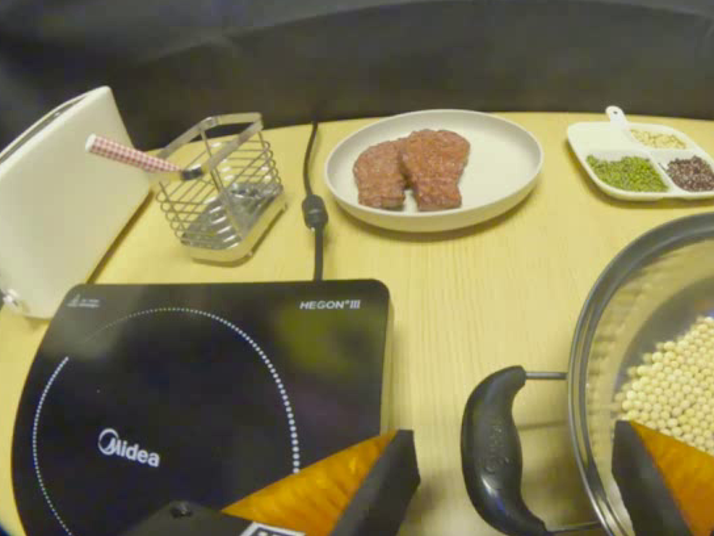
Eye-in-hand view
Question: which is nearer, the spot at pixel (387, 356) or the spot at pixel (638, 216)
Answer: The spot at pixel (387, 356) is nearer.

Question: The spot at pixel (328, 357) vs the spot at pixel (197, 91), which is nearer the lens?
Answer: The spot at pixel (328, 357) is nearer.

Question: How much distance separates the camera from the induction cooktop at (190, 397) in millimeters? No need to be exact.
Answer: 219 mm.

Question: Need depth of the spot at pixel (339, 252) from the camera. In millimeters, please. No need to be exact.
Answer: About 377 mm from the camera.

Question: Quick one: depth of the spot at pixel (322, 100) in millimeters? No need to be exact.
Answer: Maybe 558 mm.

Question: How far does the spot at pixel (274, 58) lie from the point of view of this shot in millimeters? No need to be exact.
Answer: 516 mm from the camera.

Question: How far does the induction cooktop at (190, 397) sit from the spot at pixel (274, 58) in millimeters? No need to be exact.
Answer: 499 mm

